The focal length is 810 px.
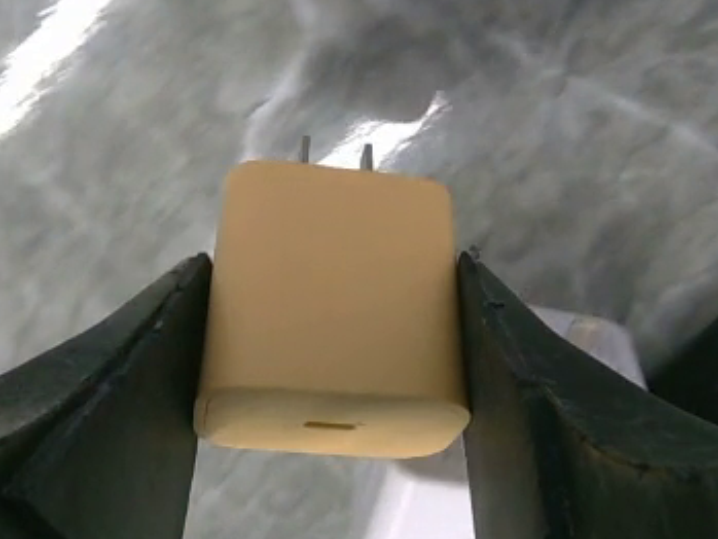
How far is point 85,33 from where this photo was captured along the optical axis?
0.17 m

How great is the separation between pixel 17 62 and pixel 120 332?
98 millimetres

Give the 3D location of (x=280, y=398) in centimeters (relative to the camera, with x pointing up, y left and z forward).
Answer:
(-1.8, 1.1, 12.1)

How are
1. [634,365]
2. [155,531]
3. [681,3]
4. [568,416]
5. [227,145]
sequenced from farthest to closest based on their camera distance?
[634,365], [227,145], [681,3], [155,531], [568,416]

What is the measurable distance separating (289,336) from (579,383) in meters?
0.05

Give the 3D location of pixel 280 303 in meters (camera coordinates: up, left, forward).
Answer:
(-0.005, 0.012, 0.126)

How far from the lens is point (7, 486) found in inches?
2.67

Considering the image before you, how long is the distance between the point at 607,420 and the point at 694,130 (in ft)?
0.39

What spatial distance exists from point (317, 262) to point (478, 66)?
66mm

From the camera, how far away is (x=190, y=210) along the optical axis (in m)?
0.20

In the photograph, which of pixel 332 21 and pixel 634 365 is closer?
pixel 332 21

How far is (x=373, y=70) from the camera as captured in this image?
0.17m

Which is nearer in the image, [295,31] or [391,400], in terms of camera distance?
[391,400]

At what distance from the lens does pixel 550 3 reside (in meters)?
0.16

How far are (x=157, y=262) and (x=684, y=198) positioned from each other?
130 mm

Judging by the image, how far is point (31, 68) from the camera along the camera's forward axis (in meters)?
0.18

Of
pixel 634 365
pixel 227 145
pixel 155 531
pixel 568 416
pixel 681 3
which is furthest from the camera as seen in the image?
pixel 634 365

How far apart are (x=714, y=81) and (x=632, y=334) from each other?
0.07m

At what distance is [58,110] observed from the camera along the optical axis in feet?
0.60

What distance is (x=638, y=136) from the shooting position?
0.582ft

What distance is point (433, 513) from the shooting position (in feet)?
0.54

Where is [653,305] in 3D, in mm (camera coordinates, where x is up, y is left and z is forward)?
(-9, -75, 206)

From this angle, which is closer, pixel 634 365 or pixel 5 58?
pixel 5 58
